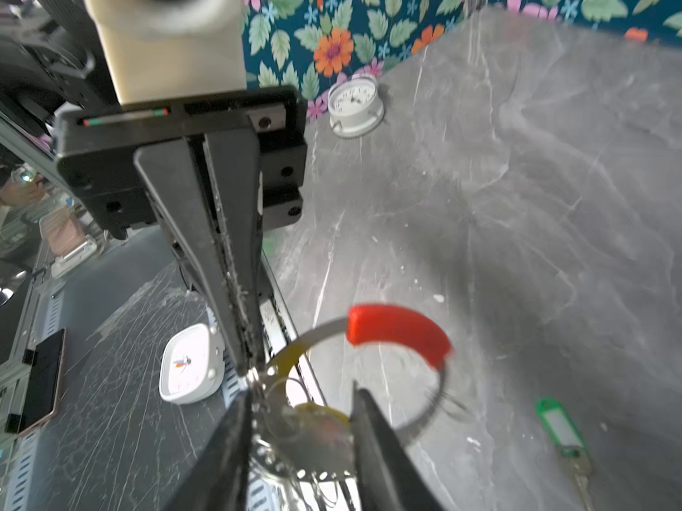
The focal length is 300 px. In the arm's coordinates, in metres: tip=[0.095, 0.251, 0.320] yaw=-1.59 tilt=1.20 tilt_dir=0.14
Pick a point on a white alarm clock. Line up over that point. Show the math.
White alarm clock: at (193, 365)
Spot straight below the gripper: (408, 474)
Gap right in the picture ≈ -0.261 m
Gap up in the picture ≈ 0.120 m
Picture right, in the arm's axes = (cos(yaw), sin(yaw)) = (cos(-1.59), sin(-1.59)) = (-0.019, -1.000)
Picture up, in the arm's axes = (-sin(yaw), cos(yaw)) = (1.000, -0.019)
Move = gap right × picture right + gap up × picture up = -0.261 × (-0.019, -1.000) + 0.120 × (1.000, -0.019) = (0.125, 0.259) m
New position = tip + move = (0.095, 0.251) + (0.125, 0.259) = (0.220, 0.510) m
Distance to move = √(0.125² + 0.259²) = 0.288 m
Lined up before the move (within 0.02 m)? 0.288 ≥ 0.02, so no
